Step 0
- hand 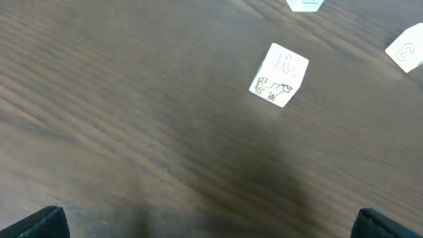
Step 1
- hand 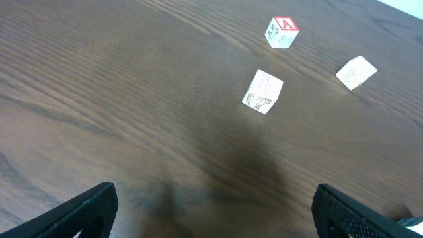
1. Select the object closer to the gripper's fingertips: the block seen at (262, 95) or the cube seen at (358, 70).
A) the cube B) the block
B
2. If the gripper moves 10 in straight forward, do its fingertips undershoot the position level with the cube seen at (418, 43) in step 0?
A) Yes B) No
B
